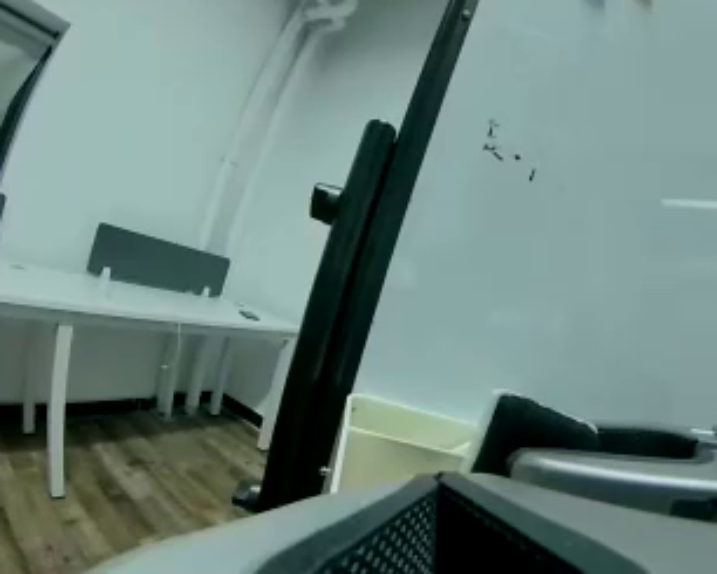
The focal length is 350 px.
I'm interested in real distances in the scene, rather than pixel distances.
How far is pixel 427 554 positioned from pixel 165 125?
2307mm

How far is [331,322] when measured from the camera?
0.21m

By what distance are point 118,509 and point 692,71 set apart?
1961 mm

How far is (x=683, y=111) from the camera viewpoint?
0.22m

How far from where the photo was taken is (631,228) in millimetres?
220

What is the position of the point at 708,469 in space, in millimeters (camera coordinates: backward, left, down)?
(-83, -128, 69)

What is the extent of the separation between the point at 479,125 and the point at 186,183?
87.79 inches

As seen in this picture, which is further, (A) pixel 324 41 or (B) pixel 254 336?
(A) pixel 324 41

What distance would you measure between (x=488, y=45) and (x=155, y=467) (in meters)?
2.04

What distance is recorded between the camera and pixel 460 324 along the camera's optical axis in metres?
0.22

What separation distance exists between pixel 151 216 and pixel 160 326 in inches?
33.26

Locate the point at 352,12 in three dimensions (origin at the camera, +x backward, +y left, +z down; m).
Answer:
(-2.324, 0.113, -2.054)

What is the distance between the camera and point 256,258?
2376 mm

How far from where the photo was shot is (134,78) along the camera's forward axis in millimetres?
1607

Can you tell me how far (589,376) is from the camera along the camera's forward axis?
0.717 ft

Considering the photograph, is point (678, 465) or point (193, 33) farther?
point (193, 33)

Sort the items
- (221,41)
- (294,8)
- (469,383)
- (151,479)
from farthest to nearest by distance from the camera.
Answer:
(294,8), (221,41), (151,479), (469,383)

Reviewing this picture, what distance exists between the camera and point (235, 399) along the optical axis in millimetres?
2478

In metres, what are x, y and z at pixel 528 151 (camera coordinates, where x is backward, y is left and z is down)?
(-0.223, -0.117, -0.099)

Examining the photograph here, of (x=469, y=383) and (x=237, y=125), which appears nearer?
(x=469, y=383)

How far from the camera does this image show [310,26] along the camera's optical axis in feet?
7.67

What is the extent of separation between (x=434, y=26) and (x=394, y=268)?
97.69 inches

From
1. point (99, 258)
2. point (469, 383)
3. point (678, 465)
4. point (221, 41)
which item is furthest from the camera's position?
point (221, 41)
